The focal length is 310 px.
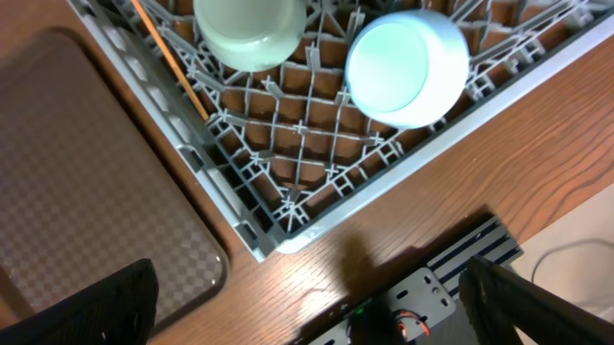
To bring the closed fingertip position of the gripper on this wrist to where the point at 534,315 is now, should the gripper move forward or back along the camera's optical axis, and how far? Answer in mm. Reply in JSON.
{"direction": "back", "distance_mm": 28}

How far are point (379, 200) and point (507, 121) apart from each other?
182mm

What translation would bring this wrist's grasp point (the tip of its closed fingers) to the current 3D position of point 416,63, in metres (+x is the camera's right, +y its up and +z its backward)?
(0.100, 0.130, -0.180)

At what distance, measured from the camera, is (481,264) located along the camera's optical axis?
0.285 feet

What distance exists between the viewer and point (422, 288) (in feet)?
1.228

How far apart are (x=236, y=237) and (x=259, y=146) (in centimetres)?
12.5

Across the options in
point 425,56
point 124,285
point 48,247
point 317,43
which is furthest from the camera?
point 48,247

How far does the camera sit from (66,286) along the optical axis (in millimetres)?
431

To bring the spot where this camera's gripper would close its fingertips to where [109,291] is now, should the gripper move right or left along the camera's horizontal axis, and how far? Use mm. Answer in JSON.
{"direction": "left", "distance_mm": 46}

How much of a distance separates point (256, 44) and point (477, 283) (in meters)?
0.277

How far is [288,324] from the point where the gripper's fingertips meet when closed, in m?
0.367

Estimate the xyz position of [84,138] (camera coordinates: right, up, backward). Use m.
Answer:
(-0.294, 0.044, -0.413)

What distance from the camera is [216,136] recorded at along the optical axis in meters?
0.387

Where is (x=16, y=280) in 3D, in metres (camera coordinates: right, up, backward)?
(-0.405, -0.154, -0.435)

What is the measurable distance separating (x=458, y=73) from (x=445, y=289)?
0.252 metres

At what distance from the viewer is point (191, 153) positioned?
0.323 m

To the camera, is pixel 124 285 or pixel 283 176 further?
pixel 283 176

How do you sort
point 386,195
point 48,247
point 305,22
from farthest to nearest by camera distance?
point 48,247, point 386,195, point 305,22

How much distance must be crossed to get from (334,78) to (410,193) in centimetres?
17.2

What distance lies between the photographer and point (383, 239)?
1.313 ft

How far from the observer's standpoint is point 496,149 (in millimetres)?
380

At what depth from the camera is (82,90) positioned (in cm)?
40.8

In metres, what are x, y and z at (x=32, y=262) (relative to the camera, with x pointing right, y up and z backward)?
(-0.381, -0.128, -0.431)

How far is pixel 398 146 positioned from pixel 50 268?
1.639 ft

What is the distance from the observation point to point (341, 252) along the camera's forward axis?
1.330 feet

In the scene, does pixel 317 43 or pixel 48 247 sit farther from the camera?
pixel 48 247

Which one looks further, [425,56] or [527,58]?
[527,58]
